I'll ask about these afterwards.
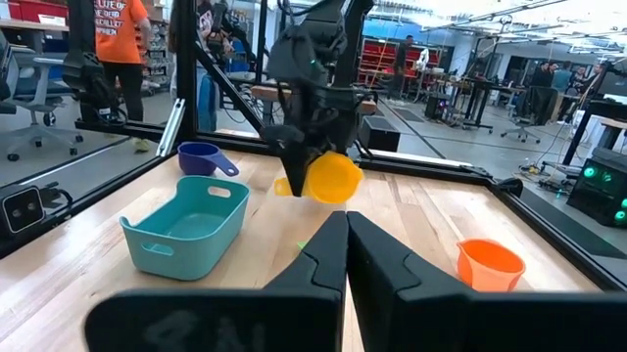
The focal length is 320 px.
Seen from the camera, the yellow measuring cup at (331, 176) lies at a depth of 19 in.
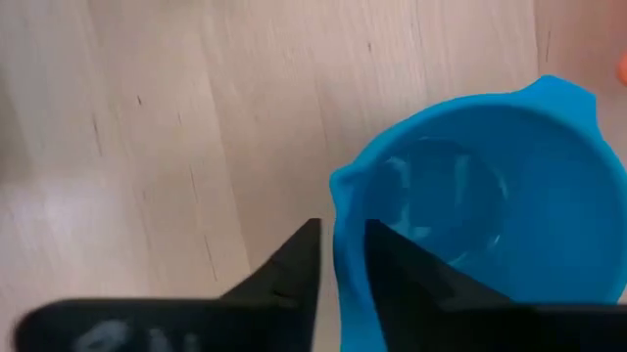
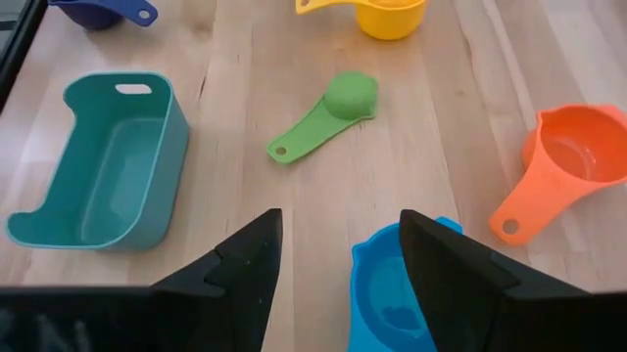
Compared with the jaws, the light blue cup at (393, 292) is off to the right.
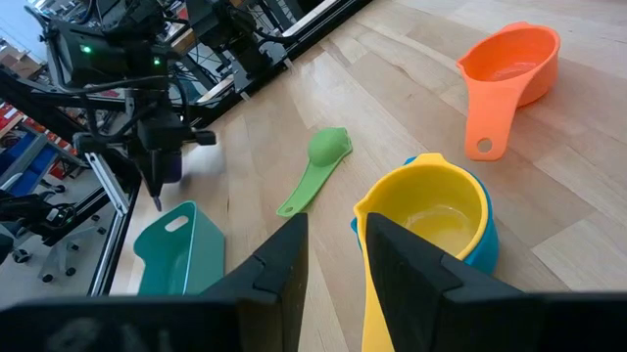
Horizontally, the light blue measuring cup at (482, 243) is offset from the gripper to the right.
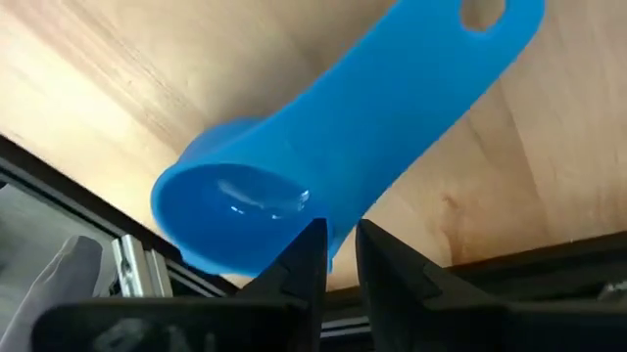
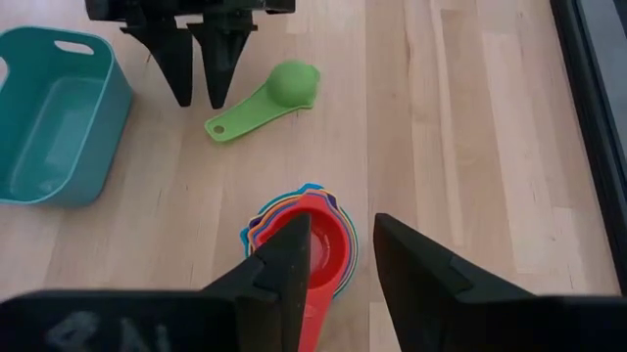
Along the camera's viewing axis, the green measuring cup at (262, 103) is 13 in out.
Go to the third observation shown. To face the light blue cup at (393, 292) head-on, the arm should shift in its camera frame down.
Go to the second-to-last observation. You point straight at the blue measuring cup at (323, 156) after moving 0 in to the left and 1 in up.
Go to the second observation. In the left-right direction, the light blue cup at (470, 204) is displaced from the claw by 2 in to the right.
